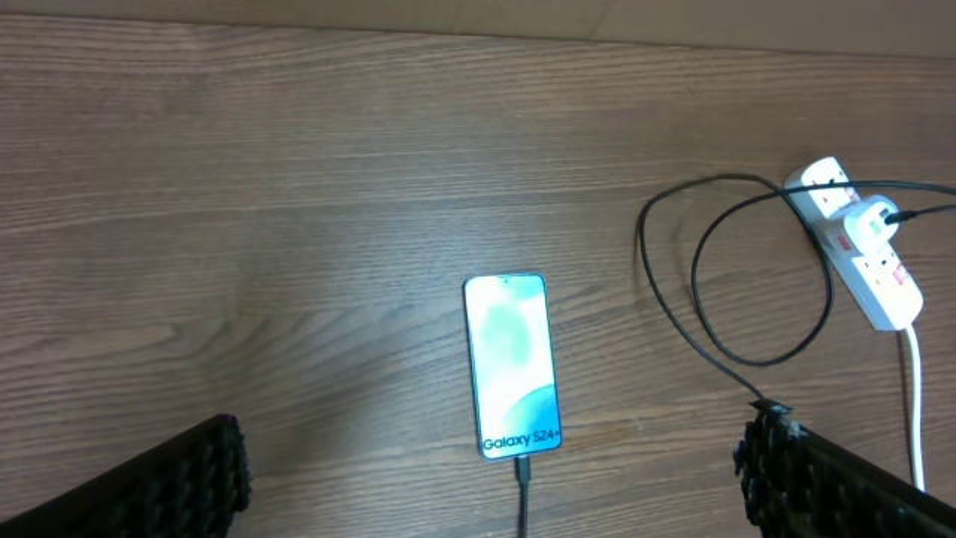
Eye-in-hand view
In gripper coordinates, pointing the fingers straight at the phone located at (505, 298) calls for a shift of 2.4 cm right and 14.3 cm down.
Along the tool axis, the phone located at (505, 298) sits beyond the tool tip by 31.0 cm.
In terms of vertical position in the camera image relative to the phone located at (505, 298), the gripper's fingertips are further down.
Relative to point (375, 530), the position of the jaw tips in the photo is higher.
